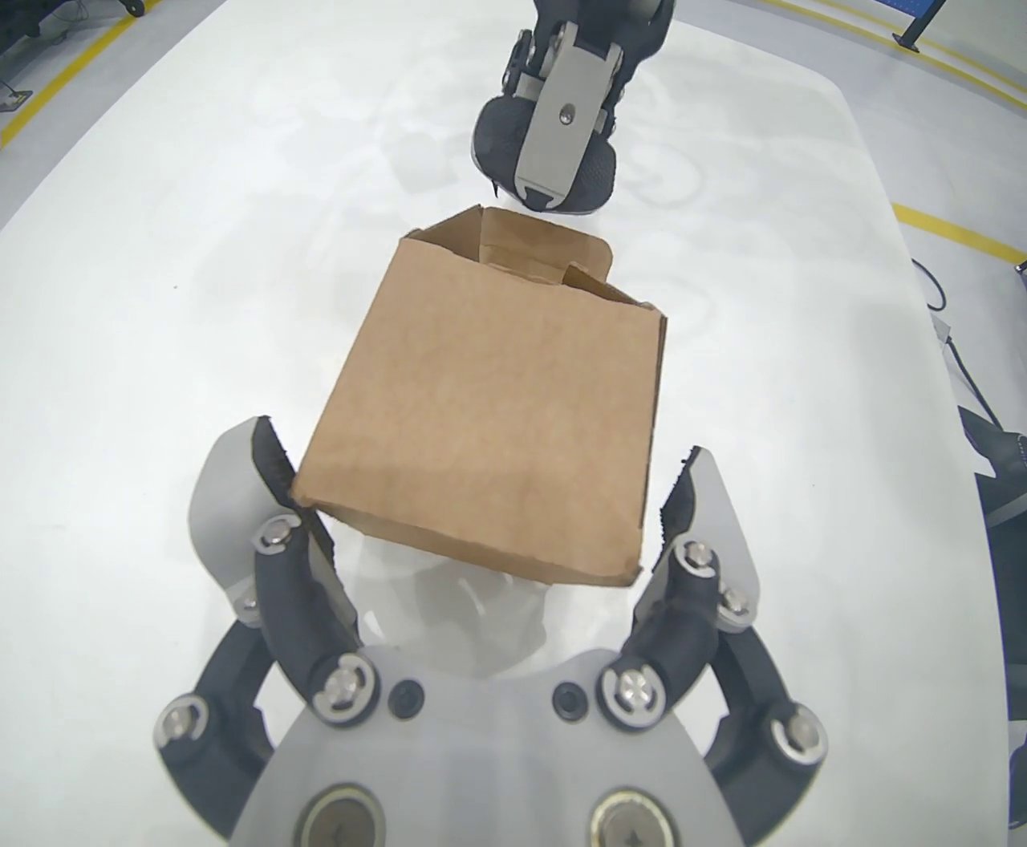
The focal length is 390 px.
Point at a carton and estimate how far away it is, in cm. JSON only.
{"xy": [497, 378], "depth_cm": 9.8}
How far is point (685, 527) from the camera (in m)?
0.094
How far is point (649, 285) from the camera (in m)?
0.224
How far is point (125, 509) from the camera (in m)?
0.150
